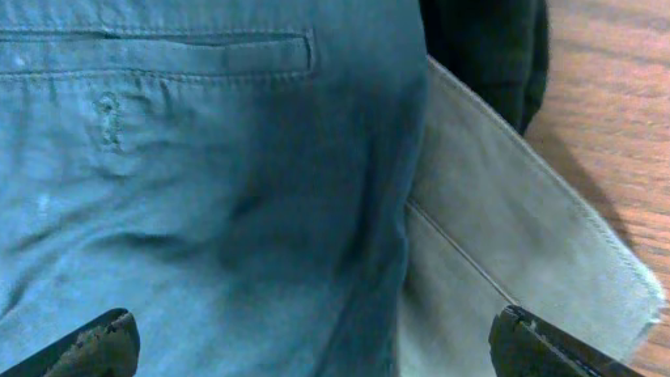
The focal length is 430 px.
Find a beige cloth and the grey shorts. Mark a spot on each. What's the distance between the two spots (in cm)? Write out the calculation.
Beige cloth: at (509, 246), depth ~ 13.4 cm
Grey shorts: at (92, 208), depth ~ 14.8 cm
Gap across the image ~ 14.0 cm
Depth gap = 14.8 - 13.4 = 1.4 cm
Straight-line distance = sqrt(gap across the image**2 + depth gap**2) = sqrt(14.0**2 + 1.4**2) = 14.1 cm
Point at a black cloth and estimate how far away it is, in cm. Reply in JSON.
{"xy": [483, 11], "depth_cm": 14.8}
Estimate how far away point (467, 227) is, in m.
0.136
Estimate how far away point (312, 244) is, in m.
0.145
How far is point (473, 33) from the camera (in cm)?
14.9
